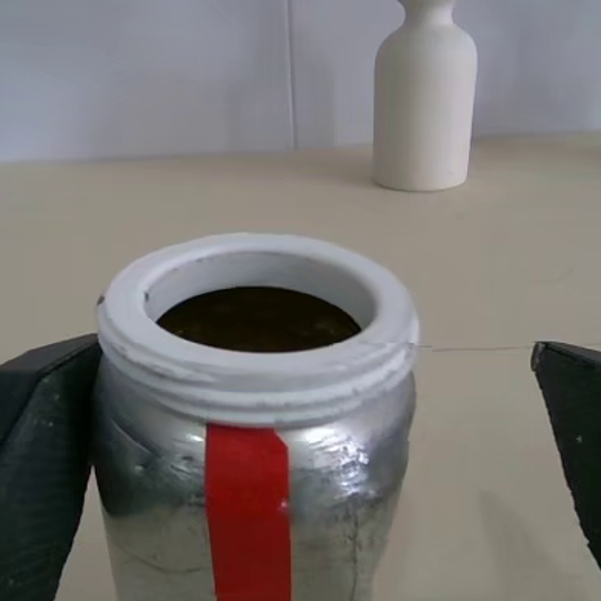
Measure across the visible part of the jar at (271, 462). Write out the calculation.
Real size ≈ 4.1 cm
Edge pixels: (95, 457), (407, 467)
Apparent size = √((407 − 95)² + (467 − 457)²) = 312 px
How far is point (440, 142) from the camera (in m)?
0.486
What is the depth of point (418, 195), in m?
0.491
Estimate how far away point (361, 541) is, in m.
0.077
